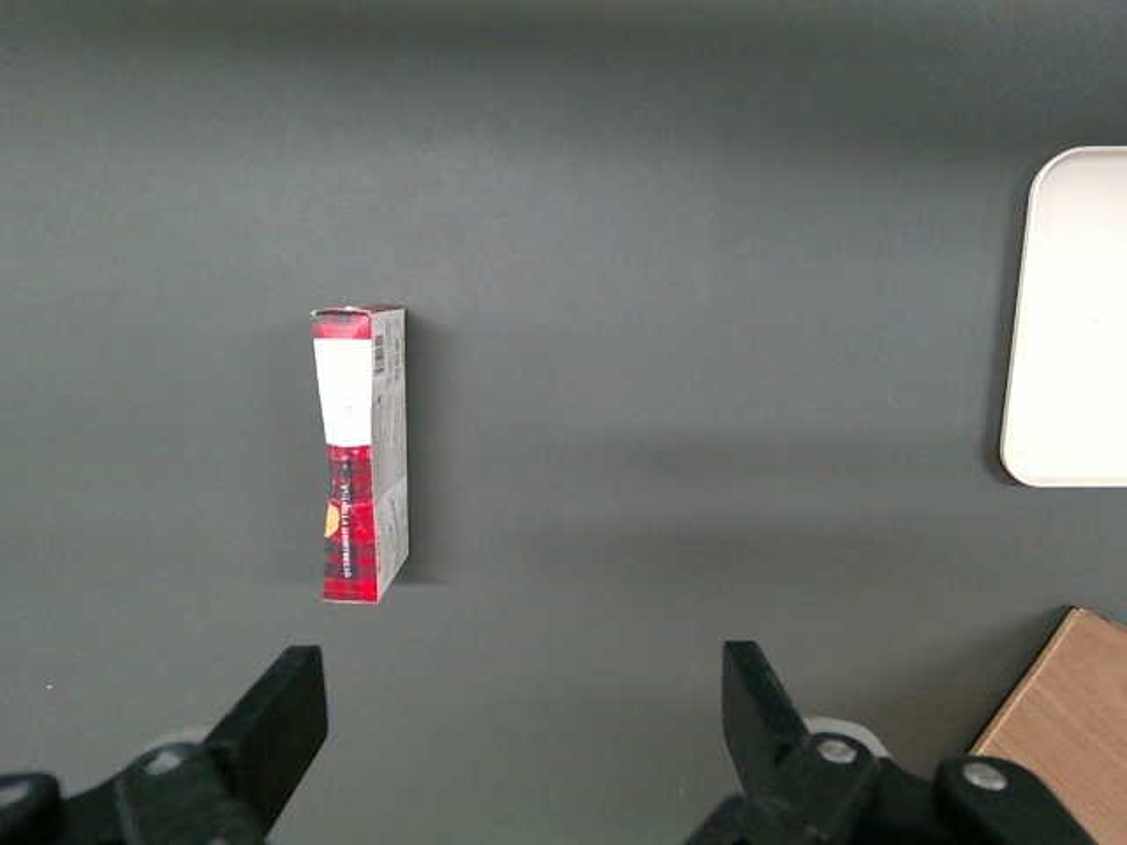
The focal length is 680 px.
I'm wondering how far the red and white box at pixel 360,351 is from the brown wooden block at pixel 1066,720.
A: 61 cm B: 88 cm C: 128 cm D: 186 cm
A
